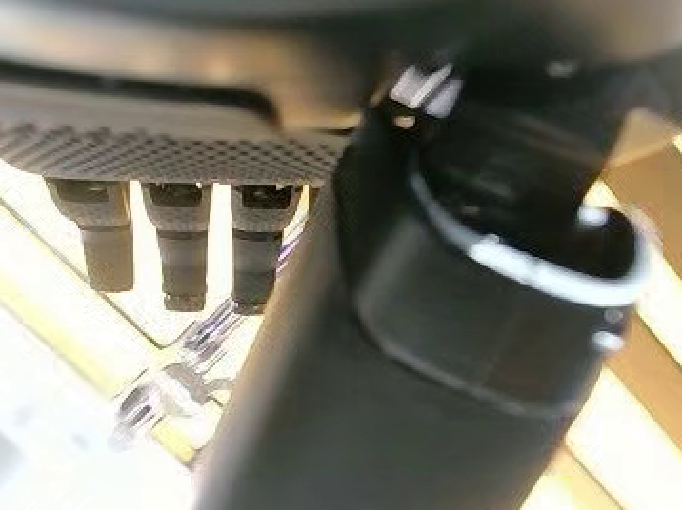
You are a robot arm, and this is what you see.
Q1. From where the camera is, is the point at [326, 491] the more distant one compared to the point at [675, 158]?
Options: No | Yes
A1. No

Q2. Is the separation between the point at [189, 392] and the camera under 40 inches?
Options: Yes | No
A2. Yes

Q3. Please report the distance between the lens and the point at [406, 377]. Measure in inches. Roughly is fine.
A3. 2 inches

Q4. How far from the point at [326, 491] is the point at [675, 158]?
Options: 43 inches | 29 inches
A4. 29 inches

Q5. Quick check: how far is the point at [625, 19] from the point at [244, 377]?
Options: 2 inches | 7 inches | 1 inch | 4 inches
A5. 2 inches

Q6. please estimate depth for the point at [292, 214]
Options: 8 inches | 3 inches | 12 inches | 5 inches
A6. 5 inches

